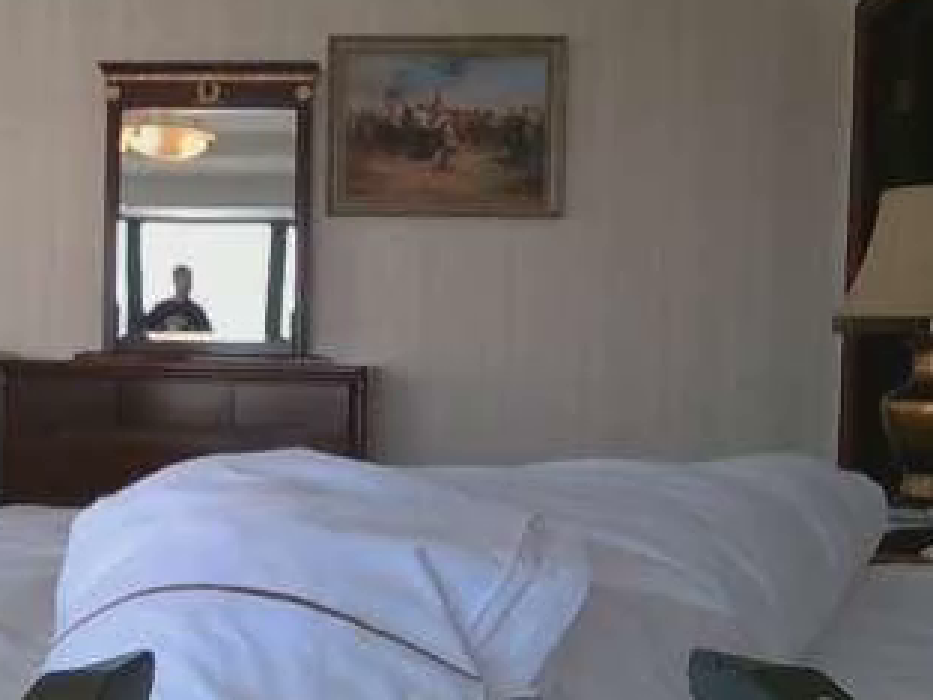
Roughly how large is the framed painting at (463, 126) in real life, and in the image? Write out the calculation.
Real size ~ 79.4 cm
Opposite edges: (329, 126), (564, 126)
Size in the image = 564 - 329 = 235 px
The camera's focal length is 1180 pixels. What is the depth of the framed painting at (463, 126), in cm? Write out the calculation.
Depth = focal length * real size / size in the image = 1180 * 79.4 / 235 = 398.7 cm
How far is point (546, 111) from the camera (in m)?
3.949
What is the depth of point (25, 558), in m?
1.667
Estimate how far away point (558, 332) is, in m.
3.984
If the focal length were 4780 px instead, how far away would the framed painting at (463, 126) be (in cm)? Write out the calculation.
Depth = focal length * real size / size in the image = 4780 * 79.4 / 235 = 1615.0 cm
